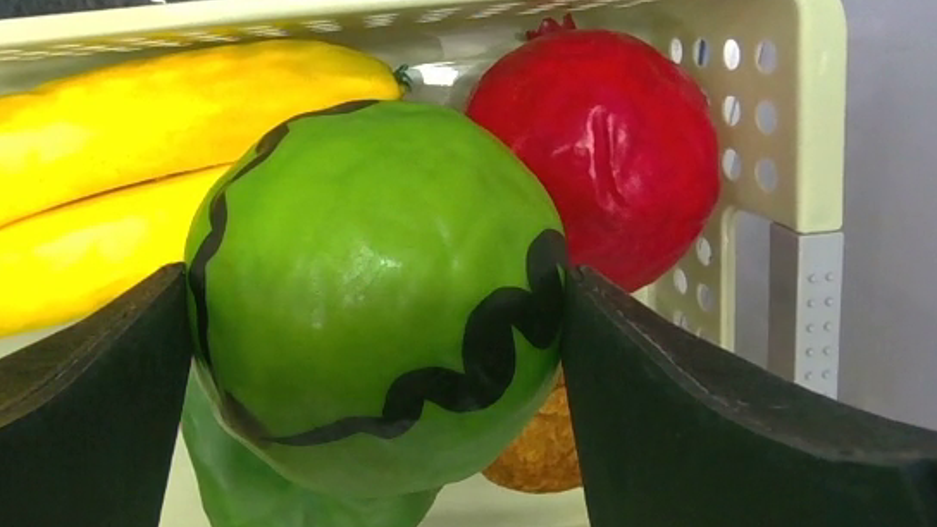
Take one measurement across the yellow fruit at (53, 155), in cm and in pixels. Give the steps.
Real size ~ 3.3 cm
Edge pixels: (29, 90), (70, 200)
Size in the image = sqrt((70 - 29)**2 + (200 - 90)**2) = 117 px
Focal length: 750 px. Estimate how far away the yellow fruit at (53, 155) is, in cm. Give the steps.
Distance from the camera = focal length * real size / size in the image = 750 * 3.3 / 117 = 21.2 cm
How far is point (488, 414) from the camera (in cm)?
12.8
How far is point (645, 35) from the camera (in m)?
0.234
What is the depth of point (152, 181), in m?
0.218
